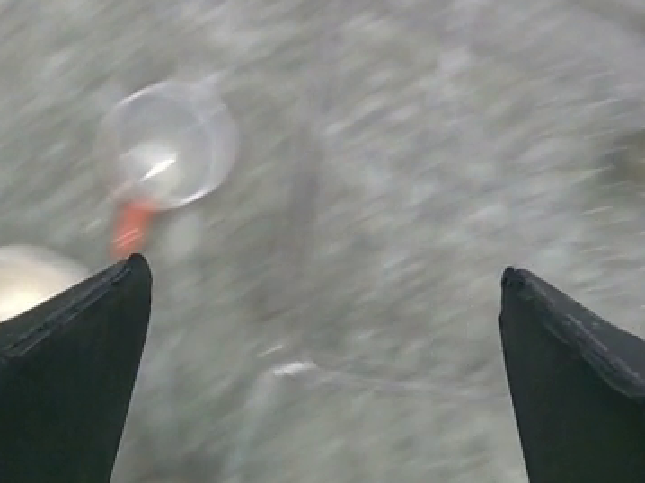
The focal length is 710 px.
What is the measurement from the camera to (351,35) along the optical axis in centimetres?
55.4

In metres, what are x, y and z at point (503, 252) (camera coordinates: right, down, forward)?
(0.152, 0.009, 0.584)

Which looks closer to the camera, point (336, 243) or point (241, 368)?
point (241, 368)

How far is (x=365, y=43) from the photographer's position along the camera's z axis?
55.8cm

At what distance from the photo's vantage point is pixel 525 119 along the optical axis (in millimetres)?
613

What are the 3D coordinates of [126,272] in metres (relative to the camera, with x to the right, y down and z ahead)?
(-0.038, 0.006, 0.139)

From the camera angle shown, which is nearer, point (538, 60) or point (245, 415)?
point (245, 415)

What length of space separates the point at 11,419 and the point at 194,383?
1.269 ft

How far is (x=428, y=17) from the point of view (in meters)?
0.59

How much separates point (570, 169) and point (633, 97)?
0.12 meters

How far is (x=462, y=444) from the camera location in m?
0.54

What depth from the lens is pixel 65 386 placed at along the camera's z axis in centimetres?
11.0

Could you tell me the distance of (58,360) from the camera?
0.11 metres

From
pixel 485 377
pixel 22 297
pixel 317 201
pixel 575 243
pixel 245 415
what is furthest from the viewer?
pixel 575 243

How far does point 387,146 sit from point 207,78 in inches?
5.88

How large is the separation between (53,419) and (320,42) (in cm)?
47.5

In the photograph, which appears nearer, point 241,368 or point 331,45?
point 241,368

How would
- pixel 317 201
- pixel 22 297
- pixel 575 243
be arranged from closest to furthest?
pixel 22 297, pixel 317 201, pixel 575 243

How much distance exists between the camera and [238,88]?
0.51 m

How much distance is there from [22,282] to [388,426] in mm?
287

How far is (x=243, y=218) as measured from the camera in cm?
49.9

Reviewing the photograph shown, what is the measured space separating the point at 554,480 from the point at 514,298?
0.04 meters

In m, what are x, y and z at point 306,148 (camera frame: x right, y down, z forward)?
(-0.012, -0.070, 0.525)
